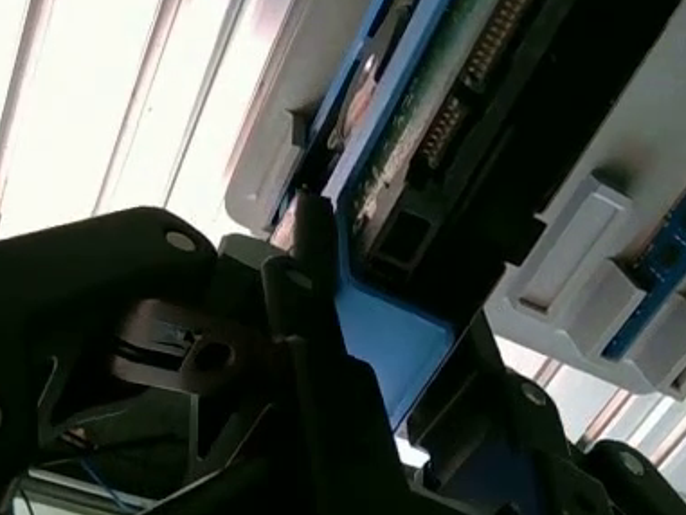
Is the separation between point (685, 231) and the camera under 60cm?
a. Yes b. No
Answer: a
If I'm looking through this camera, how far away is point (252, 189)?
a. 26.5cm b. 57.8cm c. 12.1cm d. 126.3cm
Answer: a
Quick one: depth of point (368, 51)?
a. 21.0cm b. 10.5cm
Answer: a
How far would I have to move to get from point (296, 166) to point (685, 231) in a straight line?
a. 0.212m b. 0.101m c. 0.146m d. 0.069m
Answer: c
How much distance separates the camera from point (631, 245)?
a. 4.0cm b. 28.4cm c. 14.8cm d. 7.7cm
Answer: b
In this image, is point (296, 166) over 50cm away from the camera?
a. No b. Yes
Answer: a
